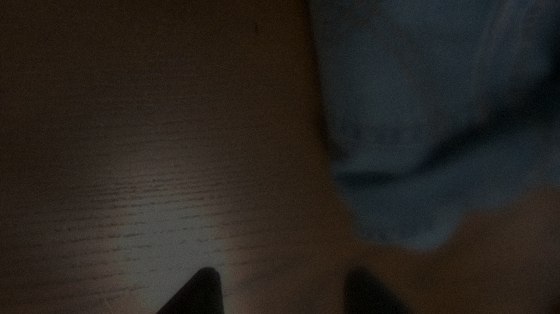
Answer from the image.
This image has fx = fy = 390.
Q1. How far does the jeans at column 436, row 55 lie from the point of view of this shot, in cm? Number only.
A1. 18.9

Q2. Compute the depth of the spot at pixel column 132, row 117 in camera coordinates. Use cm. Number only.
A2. 19.2

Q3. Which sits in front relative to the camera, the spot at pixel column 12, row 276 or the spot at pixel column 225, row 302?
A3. spot at pixel column 12, row 276

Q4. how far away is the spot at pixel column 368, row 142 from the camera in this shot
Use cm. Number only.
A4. 20.0

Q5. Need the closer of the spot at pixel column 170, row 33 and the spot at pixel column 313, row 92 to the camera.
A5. spot at pixel column 170, row 33

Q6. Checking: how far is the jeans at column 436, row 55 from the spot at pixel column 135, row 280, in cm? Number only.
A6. 20.3

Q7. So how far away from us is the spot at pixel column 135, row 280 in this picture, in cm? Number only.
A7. 22.3

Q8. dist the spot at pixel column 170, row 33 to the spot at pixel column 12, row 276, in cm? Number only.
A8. 14.9

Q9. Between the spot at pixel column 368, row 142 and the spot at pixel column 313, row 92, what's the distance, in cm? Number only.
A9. 4.3

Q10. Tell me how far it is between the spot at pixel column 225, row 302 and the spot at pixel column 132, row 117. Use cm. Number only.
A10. 13.1

